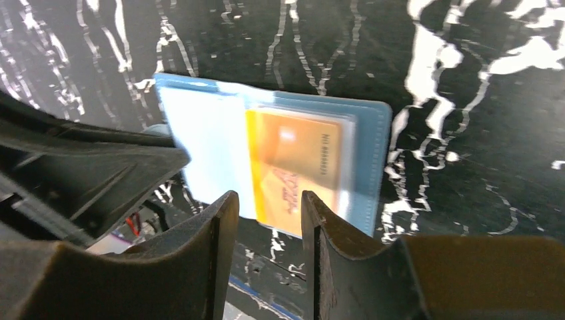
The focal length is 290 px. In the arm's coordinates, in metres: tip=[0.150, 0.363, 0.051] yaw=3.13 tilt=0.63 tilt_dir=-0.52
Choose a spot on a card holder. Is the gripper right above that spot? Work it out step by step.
Card holder: at (206, 106)
Spot straight below the gripper: (296, 169)
Offset right in the picture ~ -0.064 m
Offset up in the picture ~ 0.026 m
Picture right, in the arm's axes = (cos(yaw), sin(yaw)) = (cos(3.13), sin(3.13)) = (-1.000, 0.012)
Picture up, in the arm's axes = (-sin(yaw), cos(yaw)) = (-0.012, -1.000)
Move = offset right * picture right + offset up * picture up = -0.064 * (-1.000, 0.012) + 0.026 * (-0.012, -1.000) = (0.064, -0.027) m
Goal = tip + move = (0.150, 0.363) + (0.064, -0.027) = (0.214, 0.336) m
Distance to move = sqrt(0.064**2 + (-0.027)**2) = 0.069 m
Lined up (within 0.02 m)? 0.069 >= 0.02, so no
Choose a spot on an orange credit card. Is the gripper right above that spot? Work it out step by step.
Orange credit card: at (295, 143)
Spot straight below the gripper: (296, 169)
Offset right in the picture ~ -0.001 m
Offset up in the picture ~ 0.017 m
Picture right, in the arm's axes = (cos(yaw), sin(yaw)) = (cos(3.13), sin(3.13)) = (-1.000, 0.012)
Picture up, in the arm's axes = (-sin(yaw), cos(yaw)) = (-0.012, -1.000)
Move = offset right * picture right + offset up * picture up = -0.001 * (-1.000, 0.012) + 0.017 * (-0.012, -1.000) = (0.001, -0.017) m
Goal = tip + move = (0.150, 0.363) + (0.001, -0.017) = (0.151, 0.346) m
Distance to move = sqrt(0.001**2 + (-0.017)**2) = 0.017 m
Lined up (within 0.02 m)? 0.017 < 0.02, so yes
